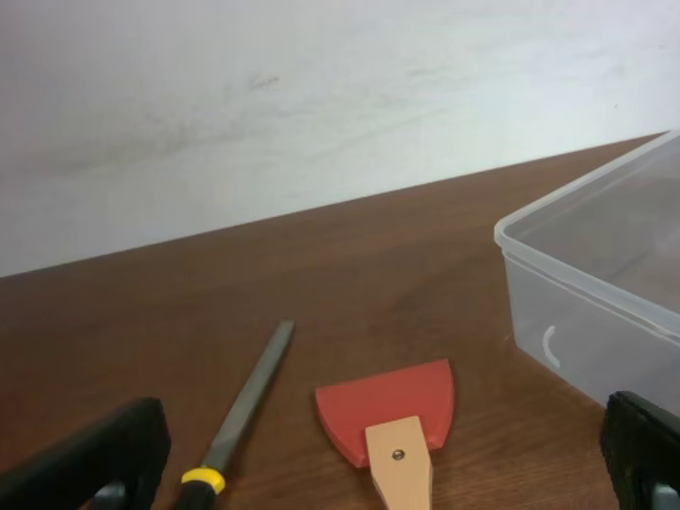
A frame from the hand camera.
Looking at this photo, what's the depth of the container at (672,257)? I need it in centimetres. Answer in JSON. -> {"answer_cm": 39.7}
Sideways, where's the container compared to the fingertips? I need it in centimetres. Answer in JSON. Positive means right. -> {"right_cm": 24.7}
